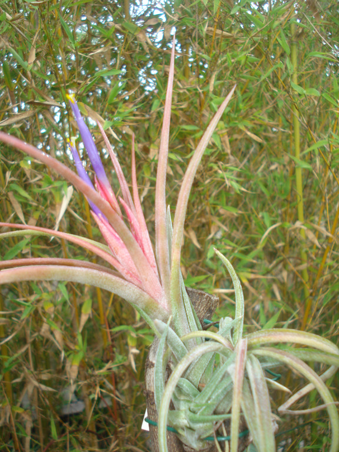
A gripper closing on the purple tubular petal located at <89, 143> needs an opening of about 0.5 cm.
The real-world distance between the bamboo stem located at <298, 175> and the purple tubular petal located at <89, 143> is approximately 23.4 cm.
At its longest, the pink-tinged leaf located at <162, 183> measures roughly 12.3 cm.
